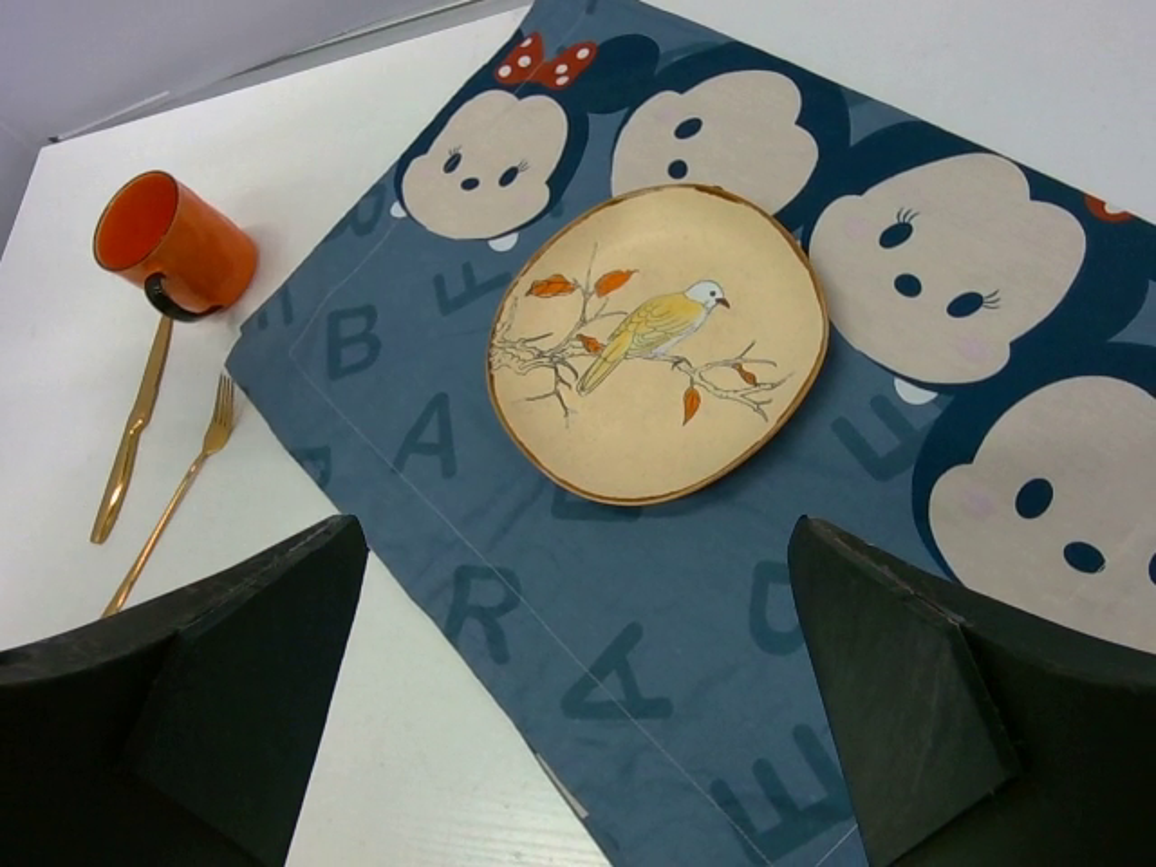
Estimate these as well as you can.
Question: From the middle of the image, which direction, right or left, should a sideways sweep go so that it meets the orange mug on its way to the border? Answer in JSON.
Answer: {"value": "left"}

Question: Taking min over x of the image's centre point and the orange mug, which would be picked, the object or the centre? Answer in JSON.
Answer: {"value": "the object"}

